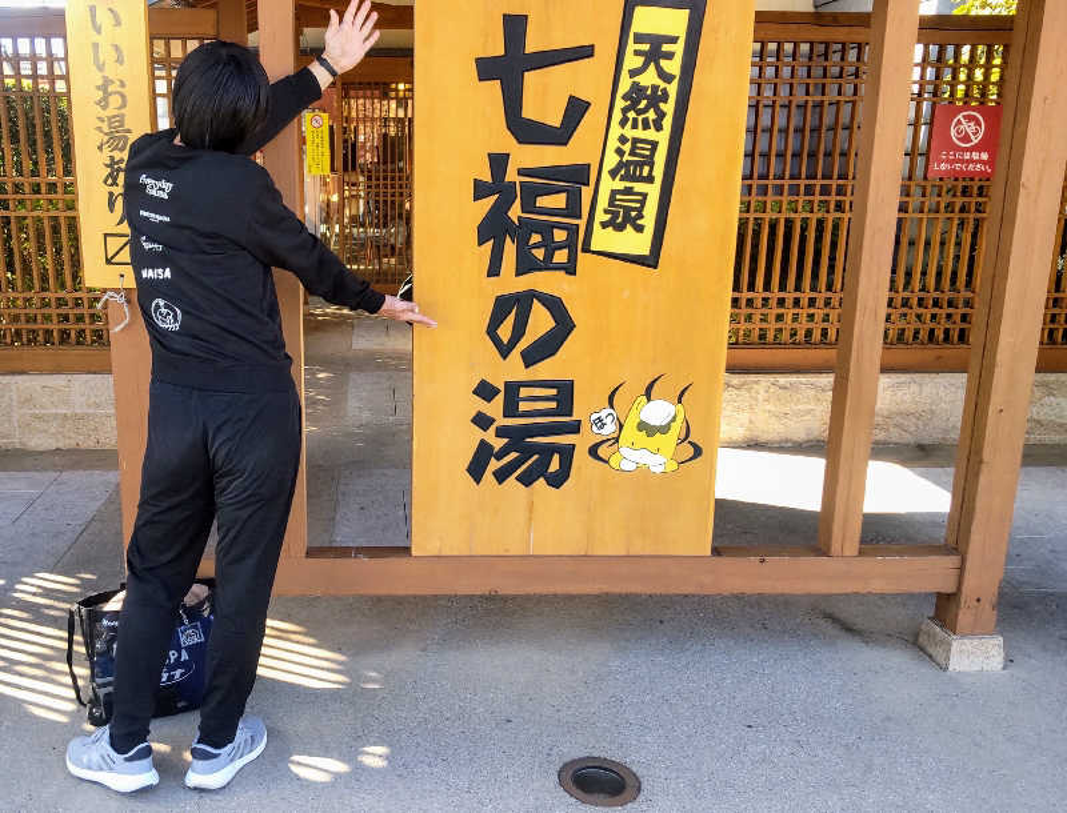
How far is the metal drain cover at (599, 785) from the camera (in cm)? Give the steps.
Edges: (557, 777), (641, 786)
True size ≈ 27.8 cm
Size in the image = √((641 − 557)² + (786 − 777)²) = 84 px
Focal length ≈ 900 px
Distance from the camera = focal length × true size ÷ size in the image = 900 × 27.8 ÷ 84 = 297.9 cm
